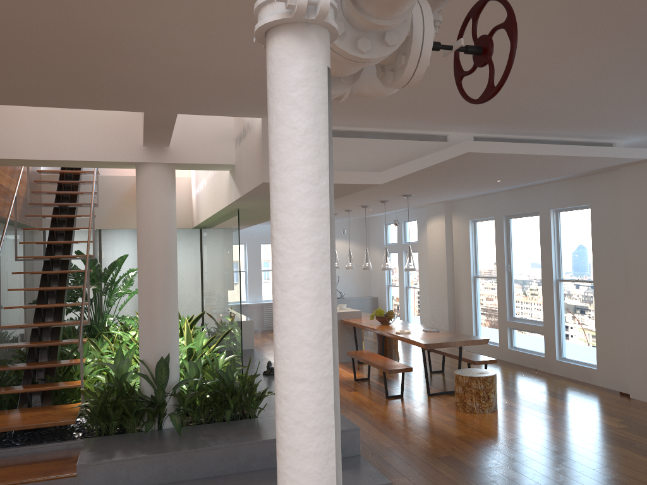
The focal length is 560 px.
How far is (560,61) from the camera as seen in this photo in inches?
112

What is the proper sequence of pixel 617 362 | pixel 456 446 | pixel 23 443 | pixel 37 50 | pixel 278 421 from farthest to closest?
pixel 617 362, pixel 456 446, pixel 23 443, pixel 37 50, pixel 278 421

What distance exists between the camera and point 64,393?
5.25m

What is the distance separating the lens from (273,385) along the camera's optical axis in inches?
239

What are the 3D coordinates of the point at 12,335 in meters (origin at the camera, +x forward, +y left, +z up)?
(6.74, 3.74, -1.11)

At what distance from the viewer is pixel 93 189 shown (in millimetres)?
6449

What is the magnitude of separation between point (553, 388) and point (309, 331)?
7.14 meters

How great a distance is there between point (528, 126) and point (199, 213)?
15.9ft

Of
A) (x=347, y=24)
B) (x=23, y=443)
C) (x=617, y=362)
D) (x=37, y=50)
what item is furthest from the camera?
(x=617, y=362)

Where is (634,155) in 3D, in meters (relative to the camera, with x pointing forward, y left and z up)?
(4.84, -2.69, 0.75)

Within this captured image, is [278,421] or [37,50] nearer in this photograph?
[278,421]

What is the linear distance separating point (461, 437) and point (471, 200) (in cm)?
537

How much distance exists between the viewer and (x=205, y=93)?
3.22 metres

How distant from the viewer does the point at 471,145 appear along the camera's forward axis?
4.33 meters

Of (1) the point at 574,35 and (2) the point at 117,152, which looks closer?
(1) the point at 574,35

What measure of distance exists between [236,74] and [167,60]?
38cm

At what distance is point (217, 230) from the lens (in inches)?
282

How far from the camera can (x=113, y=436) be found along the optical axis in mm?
4446

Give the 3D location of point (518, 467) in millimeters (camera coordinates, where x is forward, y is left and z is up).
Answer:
(4547, -1582, -1823)

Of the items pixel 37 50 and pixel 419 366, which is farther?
pixel 419 366

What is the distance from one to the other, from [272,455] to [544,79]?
322 cm

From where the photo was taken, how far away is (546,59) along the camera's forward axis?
9.23 feet

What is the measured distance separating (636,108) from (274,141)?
3.79 meters
